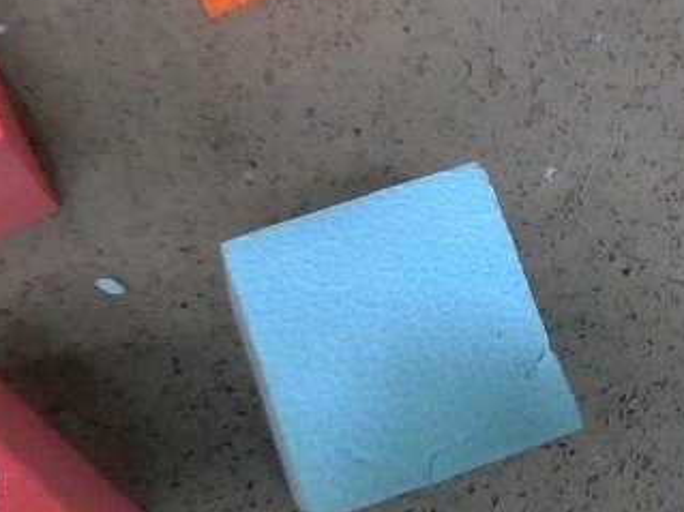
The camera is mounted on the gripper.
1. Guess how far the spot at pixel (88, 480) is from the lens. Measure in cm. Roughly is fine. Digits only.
19
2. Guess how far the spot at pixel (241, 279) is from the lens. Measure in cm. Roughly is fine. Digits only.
17
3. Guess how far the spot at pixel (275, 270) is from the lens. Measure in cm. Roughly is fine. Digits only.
17
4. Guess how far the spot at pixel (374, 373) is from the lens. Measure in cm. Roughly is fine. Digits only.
17
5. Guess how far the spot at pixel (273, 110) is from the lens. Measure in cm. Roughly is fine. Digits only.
24
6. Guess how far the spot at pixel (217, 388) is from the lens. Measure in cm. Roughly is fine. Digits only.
22
